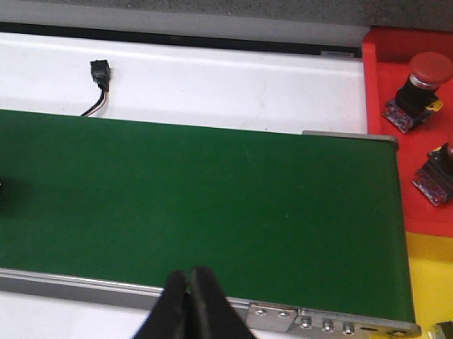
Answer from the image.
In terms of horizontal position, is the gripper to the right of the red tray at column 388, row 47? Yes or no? no
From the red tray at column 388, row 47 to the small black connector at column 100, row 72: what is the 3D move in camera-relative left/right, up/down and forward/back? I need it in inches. left 12.7 / down 0.8 / forward 0.9
